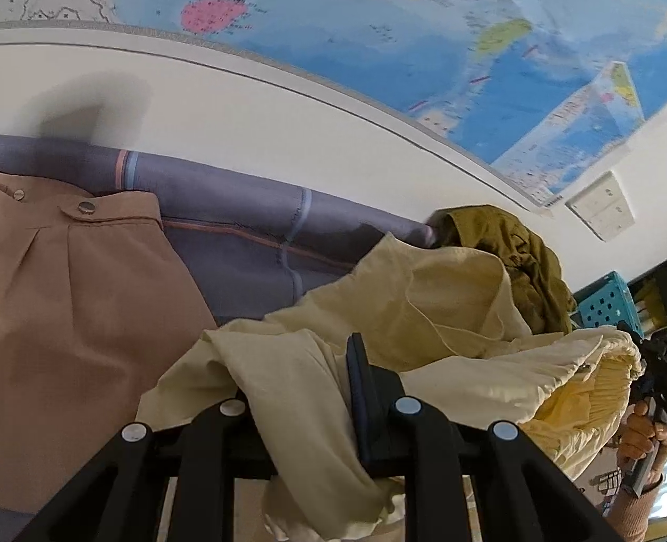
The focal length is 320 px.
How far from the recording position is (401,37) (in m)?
0.17

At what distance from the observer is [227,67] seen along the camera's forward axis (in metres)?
0.17

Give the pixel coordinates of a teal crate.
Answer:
[605,305]

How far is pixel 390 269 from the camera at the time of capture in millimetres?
282

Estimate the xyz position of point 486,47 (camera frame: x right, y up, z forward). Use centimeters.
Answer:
(10.9, 15.3, 16.8)

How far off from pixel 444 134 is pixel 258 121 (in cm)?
15.3

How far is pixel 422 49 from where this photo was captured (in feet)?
0.57

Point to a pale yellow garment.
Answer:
[421, 319]

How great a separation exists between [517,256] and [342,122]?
28.4cm

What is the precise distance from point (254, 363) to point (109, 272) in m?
0.15

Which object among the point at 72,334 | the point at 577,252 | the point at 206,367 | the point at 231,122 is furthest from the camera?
the point at 577,252

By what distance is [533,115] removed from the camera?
0.739 feet

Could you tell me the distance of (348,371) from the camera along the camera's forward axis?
0.10 m

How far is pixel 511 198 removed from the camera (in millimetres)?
342

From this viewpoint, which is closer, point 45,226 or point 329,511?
point 329,511

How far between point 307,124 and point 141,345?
194 millimetres

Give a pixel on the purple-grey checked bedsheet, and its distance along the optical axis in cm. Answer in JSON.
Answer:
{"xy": [237, 240], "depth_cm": 28.3}

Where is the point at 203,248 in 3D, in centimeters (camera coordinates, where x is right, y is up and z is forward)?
(-11.1, 1.9, 26.1)

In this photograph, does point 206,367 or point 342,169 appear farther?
point 342,169

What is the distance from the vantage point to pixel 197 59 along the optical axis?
0.531 feet
